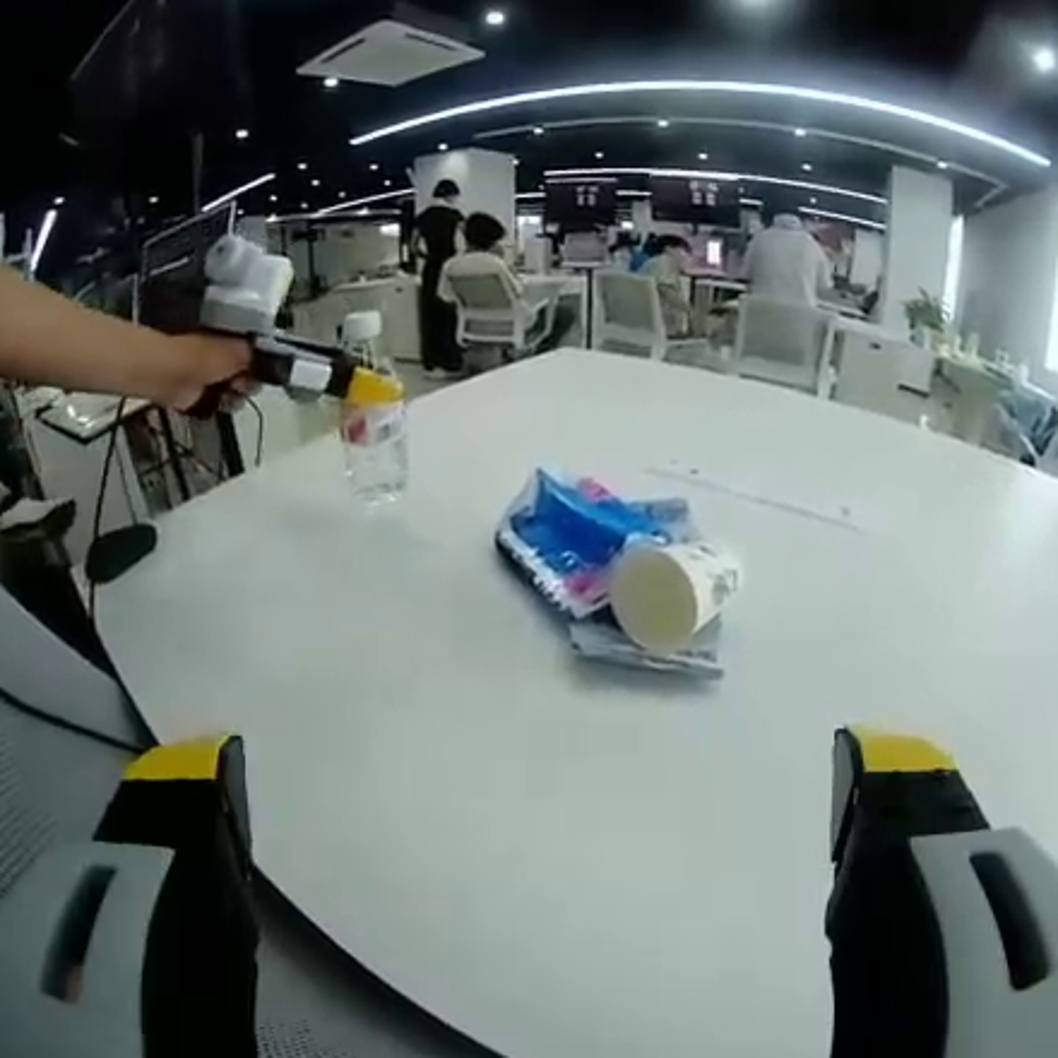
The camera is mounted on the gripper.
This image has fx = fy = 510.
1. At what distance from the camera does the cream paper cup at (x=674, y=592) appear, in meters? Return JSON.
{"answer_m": 0.307}
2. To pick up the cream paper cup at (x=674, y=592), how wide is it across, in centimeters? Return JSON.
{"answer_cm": 8.0}
